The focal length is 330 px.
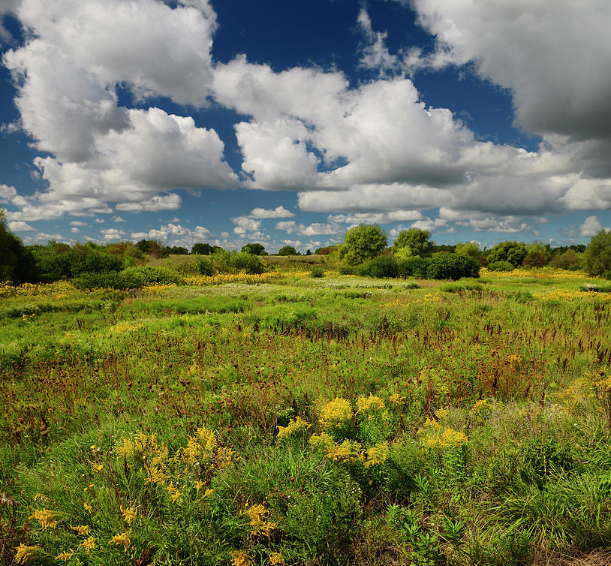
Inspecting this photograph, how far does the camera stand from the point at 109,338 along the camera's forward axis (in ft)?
29.0

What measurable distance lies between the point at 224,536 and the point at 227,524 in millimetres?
108

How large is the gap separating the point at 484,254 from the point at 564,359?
241ft

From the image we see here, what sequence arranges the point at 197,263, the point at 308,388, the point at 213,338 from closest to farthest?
the point at 308,388
the point at 213,338
the point at 197,263

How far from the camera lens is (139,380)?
20.5 ft

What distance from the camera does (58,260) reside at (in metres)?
29.9

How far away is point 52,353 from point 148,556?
25.1 ft

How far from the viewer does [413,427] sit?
3945 mm

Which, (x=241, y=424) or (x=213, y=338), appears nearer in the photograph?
(x=241, y=424)

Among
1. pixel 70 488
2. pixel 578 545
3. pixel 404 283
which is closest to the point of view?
pixel 578 545

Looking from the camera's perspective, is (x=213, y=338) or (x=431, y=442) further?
(x=213, y=338)

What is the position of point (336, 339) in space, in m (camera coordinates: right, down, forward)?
(0.81, 1.48, 8.45)

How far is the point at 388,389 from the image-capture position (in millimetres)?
4825

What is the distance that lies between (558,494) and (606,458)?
0.75 m

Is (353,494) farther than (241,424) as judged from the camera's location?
No

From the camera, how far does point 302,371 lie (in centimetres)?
567

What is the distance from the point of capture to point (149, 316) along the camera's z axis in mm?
12524

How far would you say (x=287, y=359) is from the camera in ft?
21.2

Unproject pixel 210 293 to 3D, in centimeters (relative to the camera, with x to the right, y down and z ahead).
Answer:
(-587, 66, 2042)

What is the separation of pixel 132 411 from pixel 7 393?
2657 mm

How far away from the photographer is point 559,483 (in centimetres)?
267

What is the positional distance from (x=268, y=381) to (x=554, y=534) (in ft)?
12.6

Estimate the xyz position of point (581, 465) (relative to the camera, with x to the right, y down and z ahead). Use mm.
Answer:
(2438, 1619, 2838)
